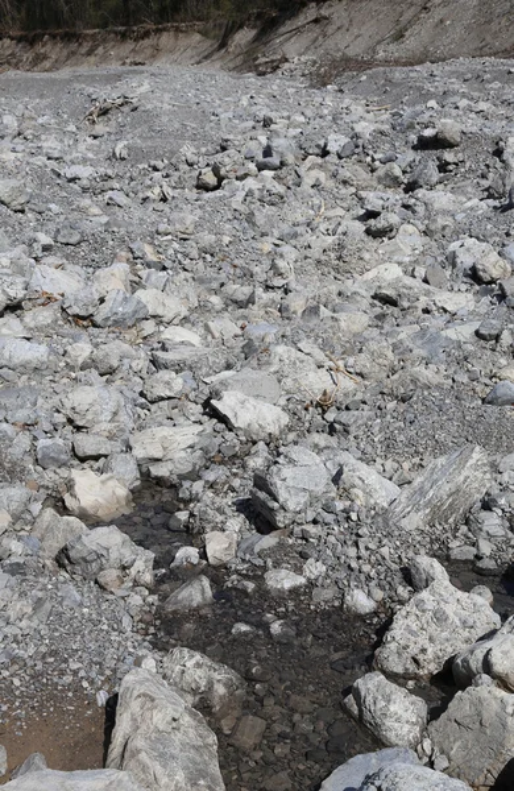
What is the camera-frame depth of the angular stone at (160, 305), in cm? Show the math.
Edges: (134, 294), (185, 316)
True span across the view ≈ 41.7 cm
Apparent span = sqrt((185 - 134)^2 + (316 - 294)^2) = 56 px
Focal length ≈ 820 px
Depth = focal length * true span / apparent span = 820 * 41.7 / 56 = 610.6 cm
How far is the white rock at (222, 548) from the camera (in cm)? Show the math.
Edges: (215, 530), (215, 567)
True span across the view ≈ 18.2 cm
Apparent span = 567 - 530 = 37 px
Depth = focal length * true span / apparent span = 820 * 18.2 / 37 = 403.4 cm
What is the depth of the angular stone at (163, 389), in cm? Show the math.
Edges: (142, 387), (184, 387)
True span across the view ≈ 27.0 cm
Apparent span = 184 - 142 = 42 px
Depth = focal length * true span / apparent span = 820 * 27.0 / 42 = 527.1 cm
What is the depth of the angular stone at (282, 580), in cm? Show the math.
Edges: (264, 580), (307, 580)
True span across the view ≈ 20.0 cm
Apparent span = 307 - 264 = 43 px
Depth = focal length * true span / apparent span = 820 * 20.0 / 43 = 381.4 cm
